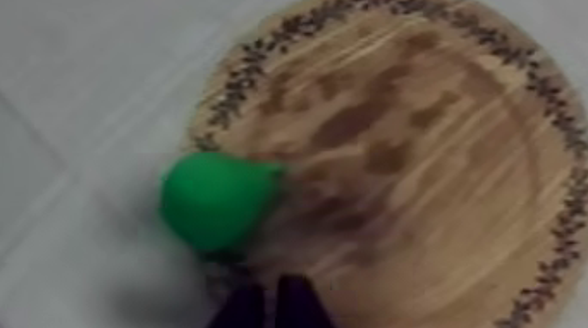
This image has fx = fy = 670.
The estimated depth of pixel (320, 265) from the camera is 0.469 m.
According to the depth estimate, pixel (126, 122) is 0.506 m from the camera.
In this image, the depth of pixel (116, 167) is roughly 0.498 m.
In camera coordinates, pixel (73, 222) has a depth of 0.490 m.
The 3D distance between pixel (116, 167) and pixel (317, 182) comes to 0.153 m.
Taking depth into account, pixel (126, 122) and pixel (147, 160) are 0.036 m apart.
